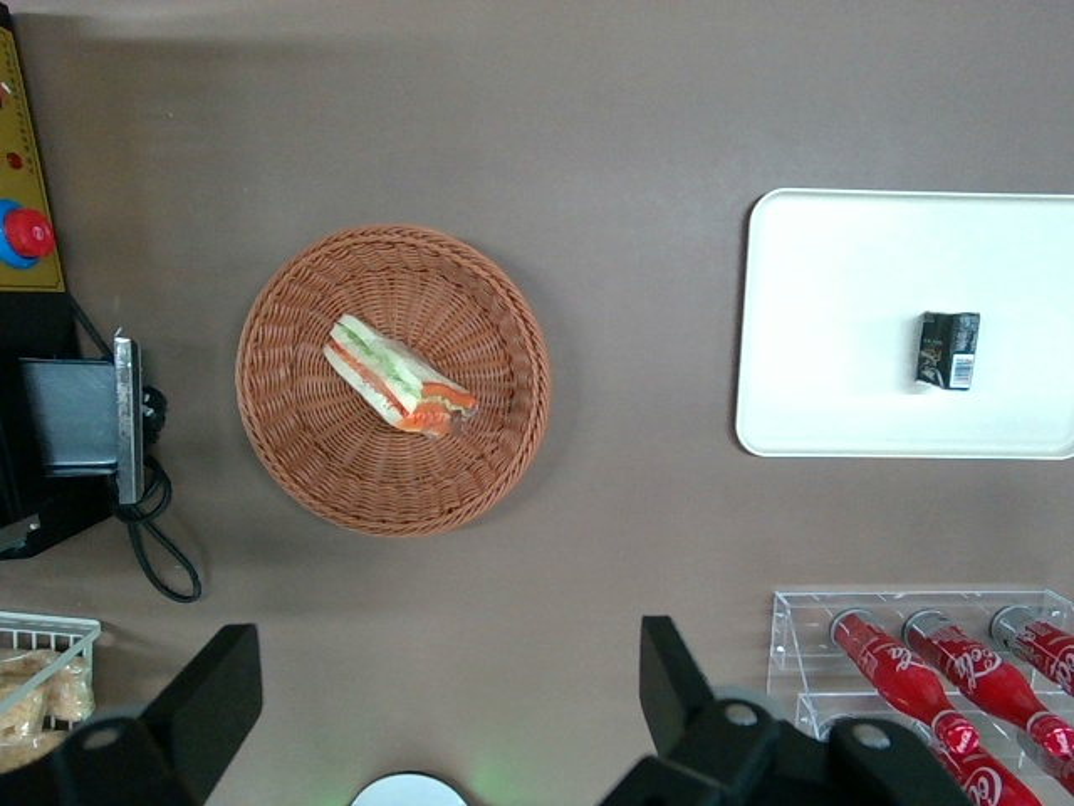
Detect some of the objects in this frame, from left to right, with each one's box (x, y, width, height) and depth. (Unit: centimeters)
- white plastic basket: [0, 611, 101, 103]; 68.8 cm
- packaged bread: [0, 650, 96, 72]; 66.4 cm
- round wicker basket: [237, 225, 313, 312]; 63.3 cm
- packaged bread: [324, 314, 154, 123]; 54.9 cm
- white rectangular tray: [737, 190, 337, 268]; 64.6 cm
- clear plastic bin: [767, 589, 307, 204]; 71.8 cm
- red soda bottle: [831, 610, 147, 146]; 60.1 cm
- red soda bottle: [905, 611, 169, 148]; 60.0 cm
- small black box: [916, 312, 64, 79]; 61.3 cm
- red soda bottle: [990, 606, 84, 89]; 64.4 cm

